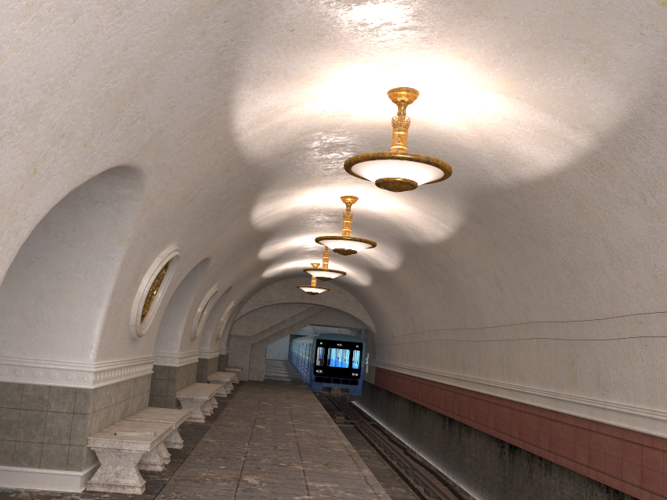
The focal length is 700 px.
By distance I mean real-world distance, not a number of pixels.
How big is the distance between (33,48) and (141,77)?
3.80 feet

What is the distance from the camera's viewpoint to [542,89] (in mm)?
5862

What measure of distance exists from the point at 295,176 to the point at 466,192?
229 cm

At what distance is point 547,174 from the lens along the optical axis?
23.8 ft

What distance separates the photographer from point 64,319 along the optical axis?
6.73 metres

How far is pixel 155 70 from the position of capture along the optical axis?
438cm

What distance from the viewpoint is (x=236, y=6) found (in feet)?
14.1

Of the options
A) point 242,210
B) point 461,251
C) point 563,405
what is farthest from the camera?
point 461,251

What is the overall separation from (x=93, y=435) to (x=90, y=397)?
425mm

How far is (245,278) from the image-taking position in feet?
60.3

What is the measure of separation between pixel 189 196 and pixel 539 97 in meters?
3.66

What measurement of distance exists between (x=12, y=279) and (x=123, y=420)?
2317 mm

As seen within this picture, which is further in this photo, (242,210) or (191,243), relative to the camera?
(242,210)

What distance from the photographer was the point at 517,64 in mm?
5633

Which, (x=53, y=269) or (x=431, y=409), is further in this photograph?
(x=431, y=409)

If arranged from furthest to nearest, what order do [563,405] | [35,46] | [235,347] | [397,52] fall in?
[235,347]
[563,405]
[397,52]
[35,46]

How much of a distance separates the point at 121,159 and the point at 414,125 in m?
3.50

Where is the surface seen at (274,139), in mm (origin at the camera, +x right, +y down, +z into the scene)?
(-633, -1176, 7436)

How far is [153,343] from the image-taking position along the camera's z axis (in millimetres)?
9859

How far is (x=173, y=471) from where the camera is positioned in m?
7.95

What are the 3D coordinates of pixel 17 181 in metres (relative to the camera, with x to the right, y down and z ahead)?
(-1.74, -0.38, 3.82)

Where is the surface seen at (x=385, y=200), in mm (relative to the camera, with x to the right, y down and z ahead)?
(826, -789, 11239)

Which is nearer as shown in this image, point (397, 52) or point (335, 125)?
point (397, 52)
